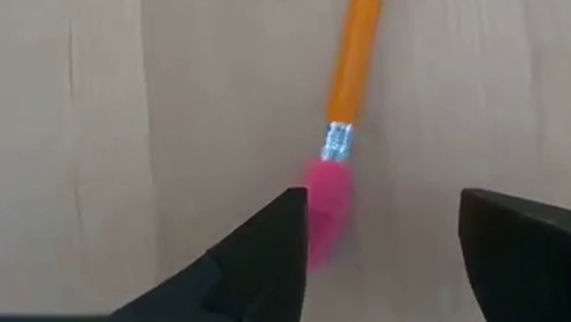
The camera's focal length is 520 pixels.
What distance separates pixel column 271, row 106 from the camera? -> Somewhere near 12.3cm.
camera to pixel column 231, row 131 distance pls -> The camera is 12.4cm from pixel column 231, row 131.
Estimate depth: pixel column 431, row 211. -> It's about 11.9cm away.
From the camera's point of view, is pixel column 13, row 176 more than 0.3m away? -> no
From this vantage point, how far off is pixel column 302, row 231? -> I'd estimate 9.9cm.
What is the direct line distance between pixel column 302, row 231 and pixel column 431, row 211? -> About 3.7cm.
